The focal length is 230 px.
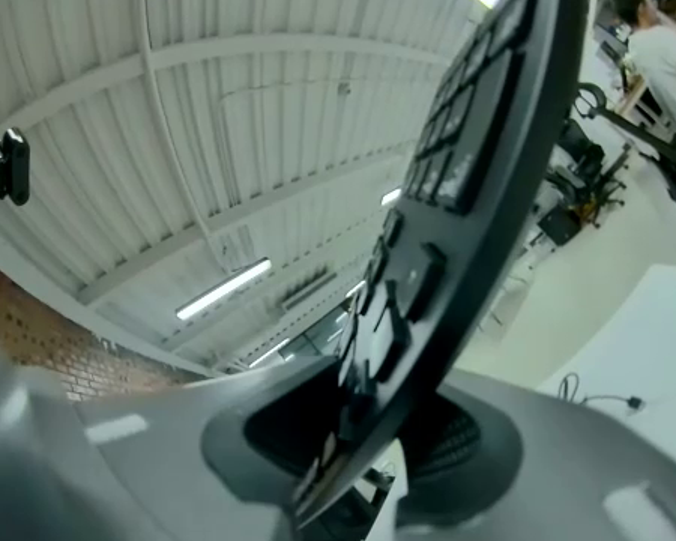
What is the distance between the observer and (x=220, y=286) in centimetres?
224.6

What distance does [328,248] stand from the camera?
4156mm

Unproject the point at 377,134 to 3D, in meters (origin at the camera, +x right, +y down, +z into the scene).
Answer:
(0.509, -1.831, 2.707)

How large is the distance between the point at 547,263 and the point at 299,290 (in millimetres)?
4339

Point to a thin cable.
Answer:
(636, 403)

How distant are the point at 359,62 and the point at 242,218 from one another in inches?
74.65

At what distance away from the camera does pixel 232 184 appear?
1.949 m

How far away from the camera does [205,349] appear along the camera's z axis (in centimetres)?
376.5

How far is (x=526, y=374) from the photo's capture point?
51.47 inches

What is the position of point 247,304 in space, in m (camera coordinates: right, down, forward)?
(-1.398, 0.526, 3.416)

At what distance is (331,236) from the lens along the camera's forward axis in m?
4.086

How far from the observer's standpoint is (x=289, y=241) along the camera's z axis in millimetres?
3300

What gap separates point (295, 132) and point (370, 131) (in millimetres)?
1139

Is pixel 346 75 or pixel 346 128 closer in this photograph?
pixel 346 75

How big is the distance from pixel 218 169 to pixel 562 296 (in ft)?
10.765

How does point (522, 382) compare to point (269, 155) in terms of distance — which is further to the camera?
point (269, 155)

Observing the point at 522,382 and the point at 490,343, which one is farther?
the point at 490,343

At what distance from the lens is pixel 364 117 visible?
2312 millimetres
